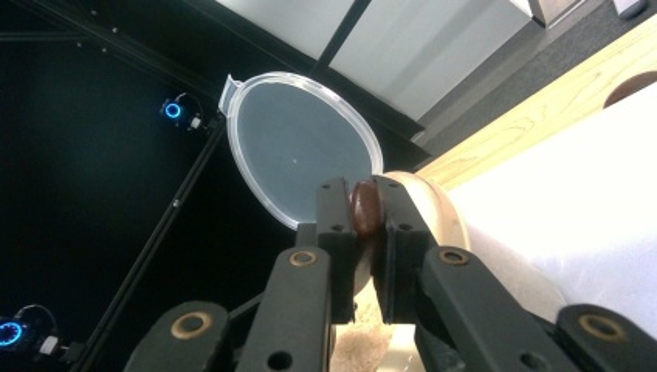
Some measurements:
Prompt: What's the depth of the spoon handle seen at <366, 210> in this frame?
[A] 9 cm
[B] 5 cm
[C] 2 cm
[D] 1 cm
Response: A

Prompt: Tell me how far into the scene the lid seen at <302, 146> sits, measured from the camera.
[A] 37 cm
[B] 26 cm
Response: B

Prompt: I want to know how far the point at <17, 86> is from the camera.
[A] 113 cm
[B] 75 cm
Response: A

Prompt: depth from camera for the point at <55, 96>
[A] 403 cm
[B] 218 cm
[C] 118 cm
[D] 64 cm
Response: C

Prompt: Tell me the distance from the viewpoint to the point at <321, 324>.
[A] 5 cm
[B] 8 cm
[C] 2 cm
[D] 3 cm
Response: A

Prompt: Is the camera closer to the point at <278, 148> than to the point at <99, 272>?
[A] No
[B] Yes
Response: B

